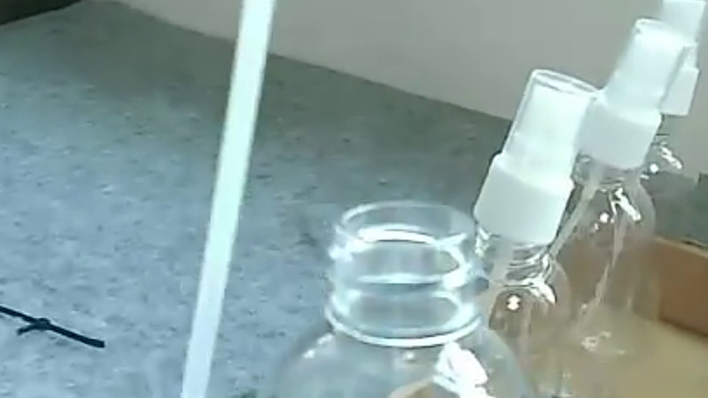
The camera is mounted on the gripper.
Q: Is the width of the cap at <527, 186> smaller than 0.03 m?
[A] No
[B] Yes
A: B
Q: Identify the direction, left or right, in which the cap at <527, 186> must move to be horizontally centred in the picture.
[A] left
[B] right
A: A
